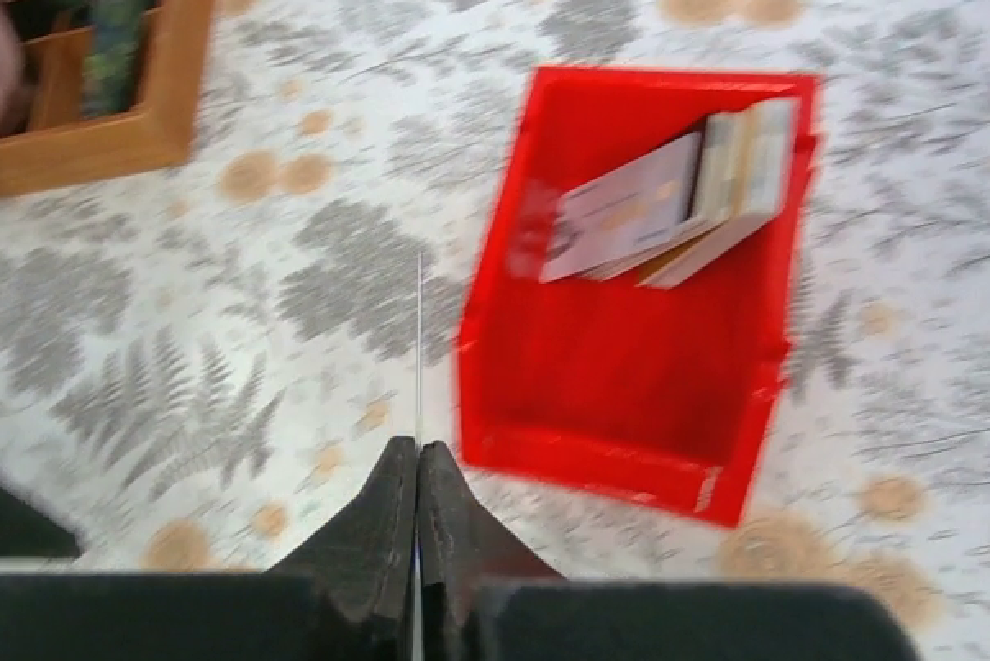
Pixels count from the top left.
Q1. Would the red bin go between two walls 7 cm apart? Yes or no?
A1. no

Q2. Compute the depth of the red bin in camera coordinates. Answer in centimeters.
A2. 34.0 cm from the camera.

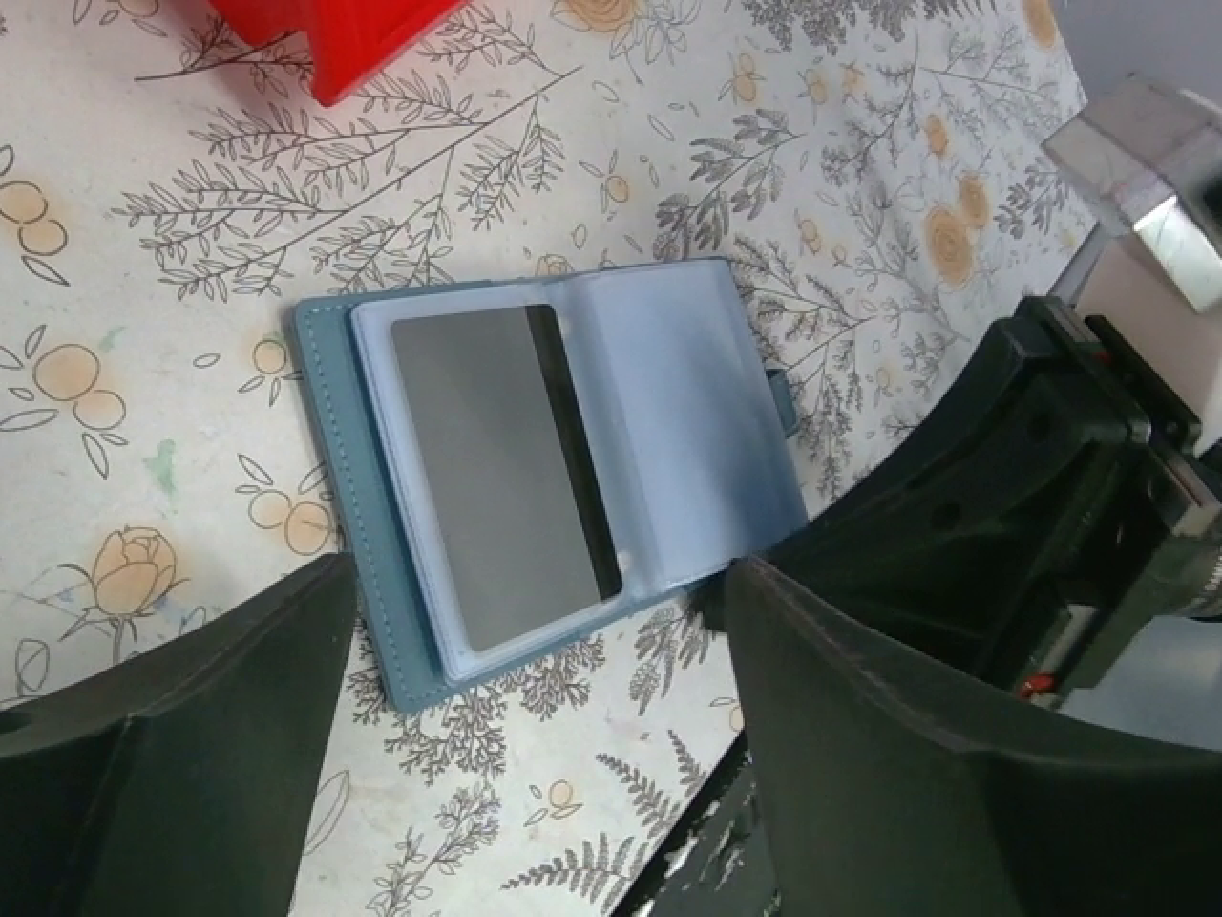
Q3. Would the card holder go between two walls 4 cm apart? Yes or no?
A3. no

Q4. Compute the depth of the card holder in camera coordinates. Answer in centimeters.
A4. 22.9 cm from the camera.

